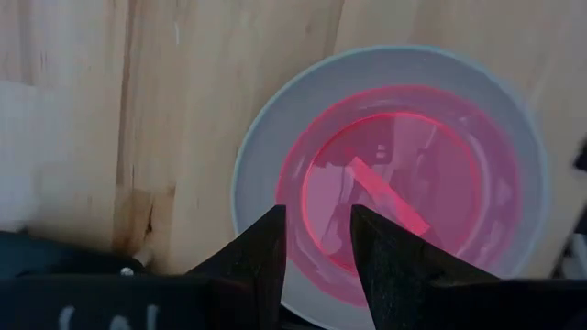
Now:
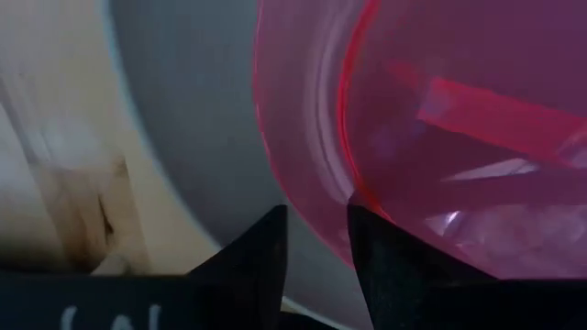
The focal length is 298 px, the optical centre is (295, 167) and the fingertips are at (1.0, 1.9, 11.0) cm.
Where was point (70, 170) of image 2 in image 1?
[140, 190]
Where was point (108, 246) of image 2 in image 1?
[144, 241]
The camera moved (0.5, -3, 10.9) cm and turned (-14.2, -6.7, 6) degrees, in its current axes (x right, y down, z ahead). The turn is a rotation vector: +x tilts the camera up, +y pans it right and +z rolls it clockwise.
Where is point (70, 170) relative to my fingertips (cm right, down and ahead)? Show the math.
In image 1: (140, 190)
Lens distortion: small
With the camera's turn undone = (140, 190) rotated by (14.2, 6.7, -6) degrees = (181, 130)
Shift in x = 181 - 70 = 111 px
Pixels from centre = 181 - 295 = -114 px
Depth = (focal length · move right - pixels from centre · move ahead) / shift = (298 · 0.5 - (-114) · 10.9) / 111 = (149 - (-1242.6)) / 111 = 1391.6 / 111 = 12.5 cm
Right of the camera ≈ -9.6 cm
Down from the camera ≈ 0.1 cm
From the fingertips = (right, down, depth) - fingertips = (-9.6, 0.1, 12.5) - (1.0, 1.9, 11.0) = (-10.6, -1.8, 1.5) cm
Would the fingertips close on that exact spot? no
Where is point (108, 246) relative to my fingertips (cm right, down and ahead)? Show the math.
In image 1: (144, 241)
Lens distortion: small
With the camera's turn undone = (144, 241) rotated by (14.2, 6.7, -6) degrees = (194, 176)
Shift in x = 194 - 108 = 86 px
Pixels from centre = 194 - 295 = -101 px
Depth = (focal length · move right - pixels from centre · move ahead) / shift = (298 · 0.5 - (-101) · 10.9) / 86 = (149 - (-1100.9)) / 86 = 1249.9 / 86 = 14.5 cm
Right of the camera = (x - centre x) · depth / focal length = (108 - 295) · 14.5 / 298 = -9.1 cm
Down from the camera = (y - centre y) · depth / focal length = (246 - 167) · 14.5 / 298 = 3.8 cm
From the fingertips = (right, down, depth) - fingertips = (-9.1, 3.8, 14.5) - (1.0, 1.9, 11.0) = (-10.1, 1.9, 3.5) cm
Would the fingertips close on that exact spot? no
